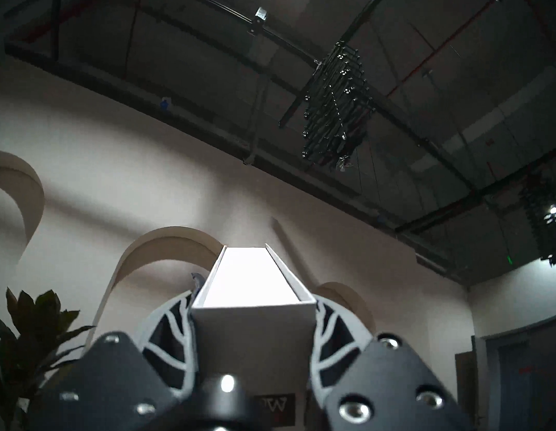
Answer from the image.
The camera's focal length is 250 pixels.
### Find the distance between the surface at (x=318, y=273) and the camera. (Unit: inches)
It's roughly 81.0 inches from the lens.

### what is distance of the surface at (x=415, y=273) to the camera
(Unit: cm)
The surface at (x=415, y=273) sits about 283.4 centimetres away.

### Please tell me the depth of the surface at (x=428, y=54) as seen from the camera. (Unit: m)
I'd say 2.959 metres.

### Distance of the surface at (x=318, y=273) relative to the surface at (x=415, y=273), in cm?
roughly 147.3 centimetres

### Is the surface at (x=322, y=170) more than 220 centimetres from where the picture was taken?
Yes

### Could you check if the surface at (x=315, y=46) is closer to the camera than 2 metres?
No

